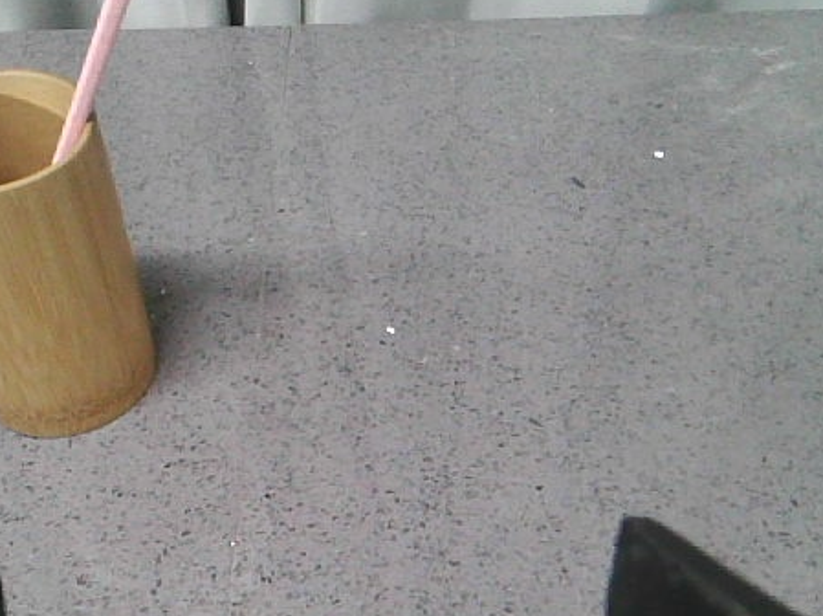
**For someone behind the camera facing the same way, is the bamboo cup on their right-hand side?**
no

**If you cut the photo in half but wanted to keep the bamboo cup, which half would you throw away, left or right?**
right

